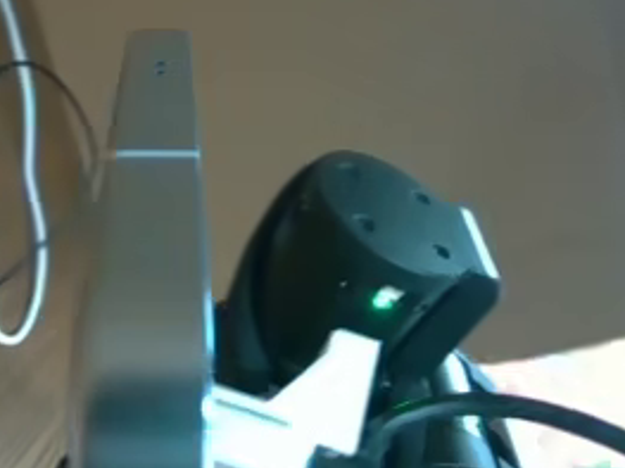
* **camera depth of the spot at column 355, row 229:** 0.231 m
* **closer one (the spot at column 405, row 181, the spot at column 169, row 8):** the spot at column 405, row 181
* **measured distance the spot at column 169, row 8 to the spot at column 355, row 229:** 0.780 m
* **lens-to-spot at column 400, row 428 distance:** 0.271 m
* **depth to the spot at column 338, row 295:** 0.235 m
* **the spot at column 462, row 317 depth:** 0.254 m
